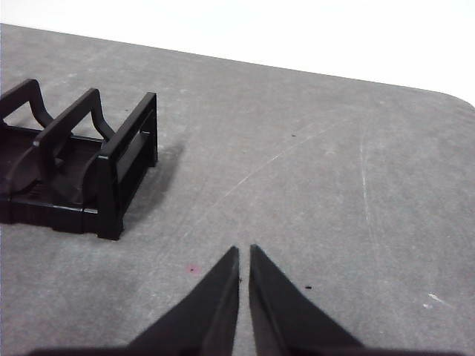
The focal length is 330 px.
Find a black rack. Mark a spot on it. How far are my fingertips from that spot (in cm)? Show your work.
Where the fingertips would meet: at (246, 257), depth ≈ 12.3 cm
Black rack: at (76, 196), depth ≈ 26.2 cm
Forward = object depth - fingertip depth = 26.2 - 12.3 = 13.9 cm
Right of the fingertips ≈ -13.1 cm
Down from the fingertips ≈ -1.5 cm
Straight-line distance = sqrt(forward^2 + right^2 + down^2) = sqrt(13.9^2 + (-13.1)^2 + (-1.5)^2) = 19.2 cm
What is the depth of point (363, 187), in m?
0.378
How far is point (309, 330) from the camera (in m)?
0.070
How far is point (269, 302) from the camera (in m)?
0.081
